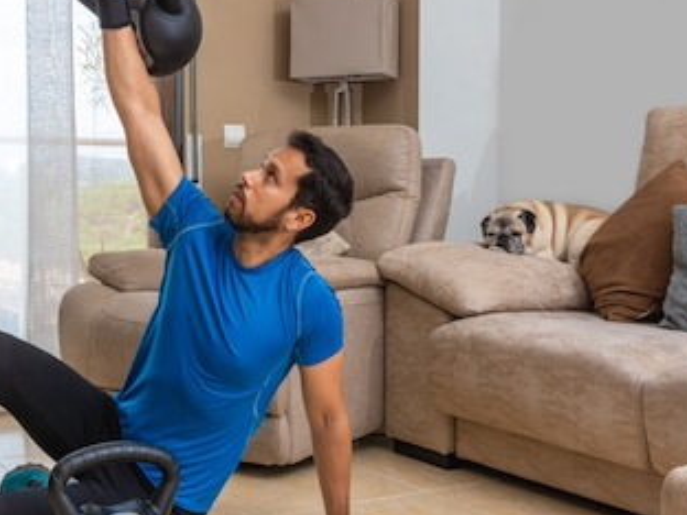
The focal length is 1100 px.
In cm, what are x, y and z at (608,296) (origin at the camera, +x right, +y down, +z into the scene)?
(73, 11, 310)

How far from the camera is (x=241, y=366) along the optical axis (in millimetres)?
2114

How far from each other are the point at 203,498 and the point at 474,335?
1.01 meters

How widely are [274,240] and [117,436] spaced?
1.75 feet

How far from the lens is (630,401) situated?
2532mm

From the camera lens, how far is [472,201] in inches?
187

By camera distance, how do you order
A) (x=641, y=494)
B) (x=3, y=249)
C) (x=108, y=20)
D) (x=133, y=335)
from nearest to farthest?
1. (x=108, y=20)
2. (x=641, y=494)
3. (x=133, y=335)
4. (x=3, y=249)

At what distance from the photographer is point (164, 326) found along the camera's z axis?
2.18 meters

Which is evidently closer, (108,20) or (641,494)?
(108,20)

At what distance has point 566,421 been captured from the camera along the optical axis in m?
2.68

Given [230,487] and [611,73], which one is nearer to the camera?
[230,487]

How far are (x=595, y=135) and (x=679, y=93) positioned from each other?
1.28 ft

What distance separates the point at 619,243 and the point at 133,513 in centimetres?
172

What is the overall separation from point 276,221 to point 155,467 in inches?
21.2

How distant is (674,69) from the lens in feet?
13.4

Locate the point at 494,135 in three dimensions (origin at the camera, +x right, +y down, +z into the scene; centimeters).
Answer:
(64, -52, 481)

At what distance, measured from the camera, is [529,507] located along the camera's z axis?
2.82m

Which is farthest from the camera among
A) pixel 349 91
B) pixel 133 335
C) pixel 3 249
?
pixel 349 91

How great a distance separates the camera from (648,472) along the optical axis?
2.57 metres

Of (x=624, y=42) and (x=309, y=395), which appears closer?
(x=309, y=395)

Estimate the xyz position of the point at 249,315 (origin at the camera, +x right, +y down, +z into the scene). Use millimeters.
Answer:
(-182, 113, 2126)

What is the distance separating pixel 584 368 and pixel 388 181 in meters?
1.30

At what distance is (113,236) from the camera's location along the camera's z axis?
13.9 feet
